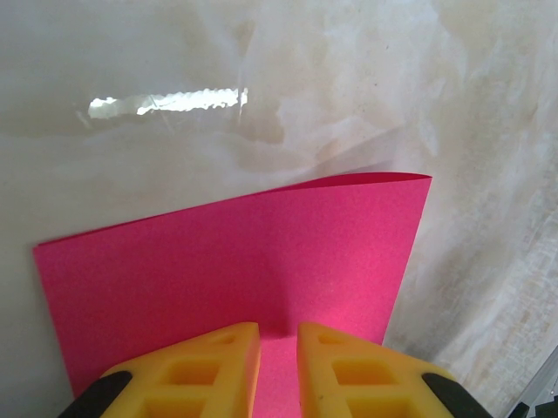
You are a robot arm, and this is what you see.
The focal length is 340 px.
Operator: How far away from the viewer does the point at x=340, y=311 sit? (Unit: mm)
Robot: 112
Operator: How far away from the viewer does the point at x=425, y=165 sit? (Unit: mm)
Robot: 118
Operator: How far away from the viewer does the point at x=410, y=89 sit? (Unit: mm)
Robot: 99
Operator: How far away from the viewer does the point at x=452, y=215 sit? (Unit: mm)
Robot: 143
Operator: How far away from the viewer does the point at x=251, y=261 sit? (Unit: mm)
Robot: 83
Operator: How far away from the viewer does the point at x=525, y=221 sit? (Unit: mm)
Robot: 209
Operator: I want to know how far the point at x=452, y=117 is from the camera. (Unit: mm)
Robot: 119
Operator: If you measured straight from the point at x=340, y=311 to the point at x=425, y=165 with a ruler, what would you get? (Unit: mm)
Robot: 57
